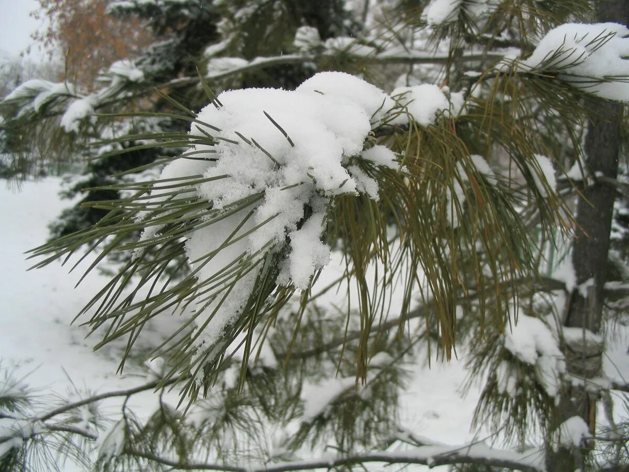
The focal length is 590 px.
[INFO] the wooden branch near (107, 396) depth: 751 mm
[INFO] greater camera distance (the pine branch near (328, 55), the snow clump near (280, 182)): the pine branch
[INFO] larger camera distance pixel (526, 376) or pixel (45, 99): pixel (45, 99)
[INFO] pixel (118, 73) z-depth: 826 mm
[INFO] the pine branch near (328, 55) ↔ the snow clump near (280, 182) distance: 506 mm
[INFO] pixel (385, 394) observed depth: 896 mm
